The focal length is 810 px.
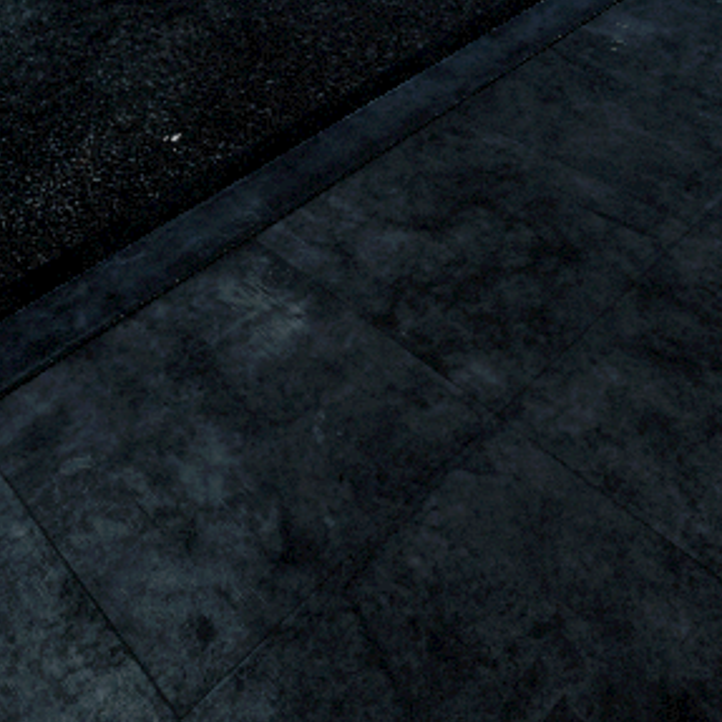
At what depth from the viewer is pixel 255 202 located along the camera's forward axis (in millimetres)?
3542

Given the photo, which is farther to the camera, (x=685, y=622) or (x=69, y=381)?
(x=69, y=381)

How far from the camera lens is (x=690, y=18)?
15.6ft

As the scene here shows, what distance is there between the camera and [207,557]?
2558 mm

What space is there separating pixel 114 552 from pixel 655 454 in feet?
5.77

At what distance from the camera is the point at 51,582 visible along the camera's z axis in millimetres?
2467

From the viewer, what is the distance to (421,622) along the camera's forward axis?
250cm

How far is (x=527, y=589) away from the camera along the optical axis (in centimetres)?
259

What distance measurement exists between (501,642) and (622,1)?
13.1ft

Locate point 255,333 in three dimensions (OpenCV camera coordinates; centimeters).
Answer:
(-42, -11, 311)

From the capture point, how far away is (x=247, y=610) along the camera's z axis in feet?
8.12

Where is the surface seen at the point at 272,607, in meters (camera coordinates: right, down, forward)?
(-0.27, 0.69, 2.49)

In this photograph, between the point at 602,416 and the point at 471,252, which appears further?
the point at 471,252

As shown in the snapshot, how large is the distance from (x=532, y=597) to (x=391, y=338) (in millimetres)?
998

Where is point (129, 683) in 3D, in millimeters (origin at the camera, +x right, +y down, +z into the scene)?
(-648, 859, 2326)

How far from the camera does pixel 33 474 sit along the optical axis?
2674 mm

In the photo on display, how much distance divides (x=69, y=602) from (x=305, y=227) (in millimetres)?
1776

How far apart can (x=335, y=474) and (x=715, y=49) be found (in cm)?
342

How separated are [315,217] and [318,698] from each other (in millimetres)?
1918

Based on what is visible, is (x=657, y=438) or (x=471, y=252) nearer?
(x=657, y=438)

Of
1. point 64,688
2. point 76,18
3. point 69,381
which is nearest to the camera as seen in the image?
point 64,688

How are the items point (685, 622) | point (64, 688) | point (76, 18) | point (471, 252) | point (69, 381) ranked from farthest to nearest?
point (76, 18)
point (471, 252)
point (69, 381)
point (685, 622)
point (64, 688)

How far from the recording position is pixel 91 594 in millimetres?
2457
